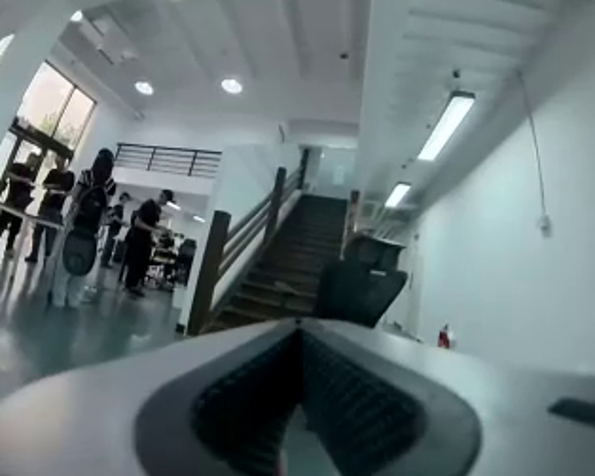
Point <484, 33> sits 143.8 cm from the camera.
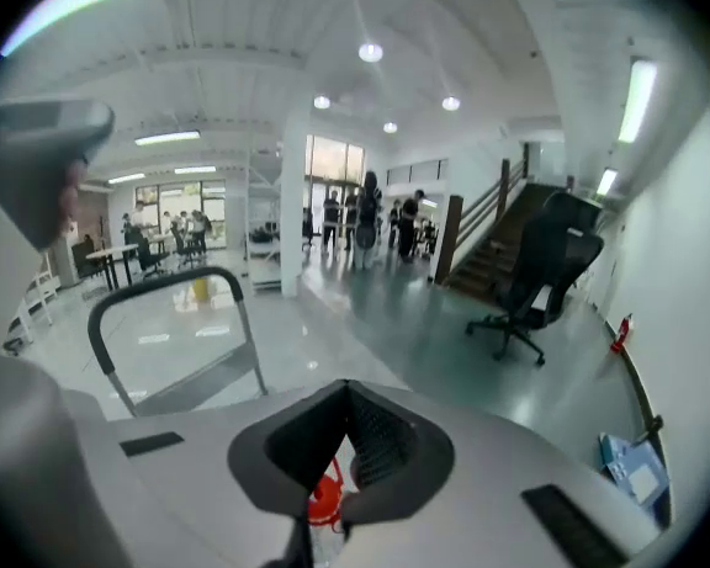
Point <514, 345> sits 119.1 cm from the camera.
